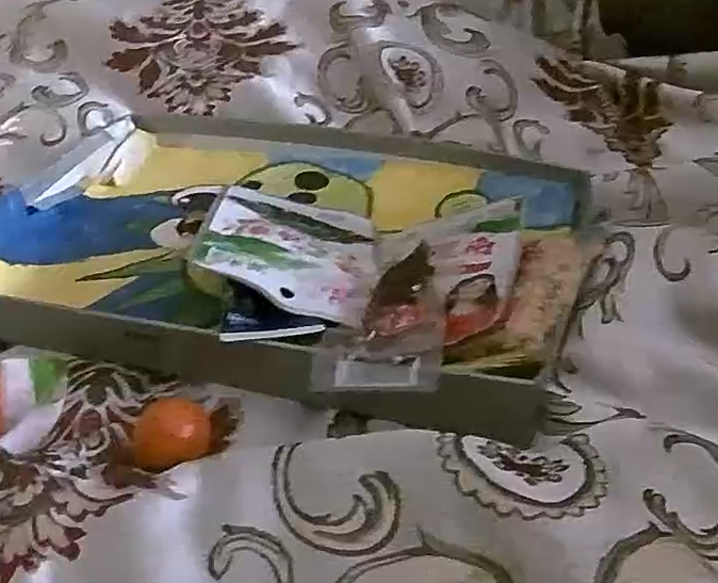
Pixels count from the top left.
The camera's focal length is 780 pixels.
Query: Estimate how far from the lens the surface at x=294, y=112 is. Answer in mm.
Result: Looks like 616 millimeters.
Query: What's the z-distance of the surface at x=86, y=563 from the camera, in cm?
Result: Roughly 24.9 centimeters.
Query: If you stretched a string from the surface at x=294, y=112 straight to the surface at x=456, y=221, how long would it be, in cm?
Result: I'd say 21.2 centimeters.
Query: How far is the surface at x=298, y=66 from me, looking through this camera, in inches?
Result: Approximately 25.6 inches.
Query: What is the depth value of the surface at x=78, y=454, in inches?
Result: That's 12.5 inches.
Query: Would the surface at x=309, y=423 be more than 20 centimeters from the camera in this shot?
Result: Yes.
